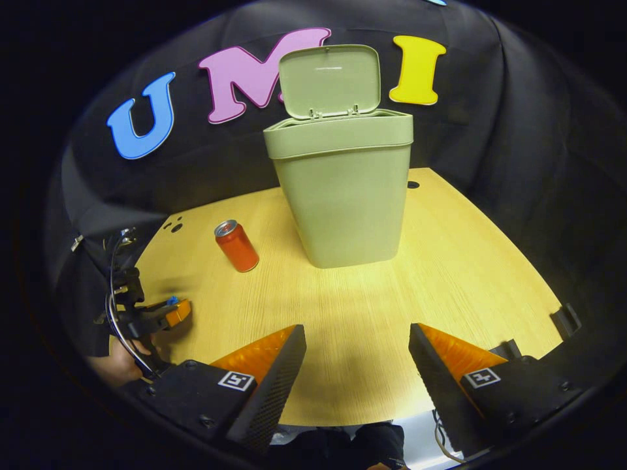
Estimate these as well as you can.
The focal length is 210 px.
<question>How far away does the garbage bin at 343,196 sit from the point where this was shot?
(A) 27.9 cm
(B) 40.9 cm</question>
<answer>(A) 27.9 cm</answer>
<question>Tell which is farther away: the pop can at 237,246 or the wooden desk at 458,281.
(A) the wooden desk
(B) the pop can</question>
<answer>(B) the pop can</answer>
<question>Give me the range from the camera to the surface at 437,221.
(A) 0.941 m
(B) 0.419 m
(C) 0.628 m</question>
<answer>(B) 0.419 m</answer>
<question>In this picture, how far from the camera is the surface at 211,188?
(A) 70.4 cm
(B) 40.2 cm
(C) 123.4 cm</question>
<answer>(A) 70.4 cm</answer>
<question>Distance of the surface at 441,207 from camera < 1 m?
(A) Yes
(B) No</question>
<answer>(A) Yes</answer>
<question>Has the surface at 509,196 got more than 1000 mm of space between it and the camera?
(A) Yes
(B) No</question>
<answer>(B) No</answer>
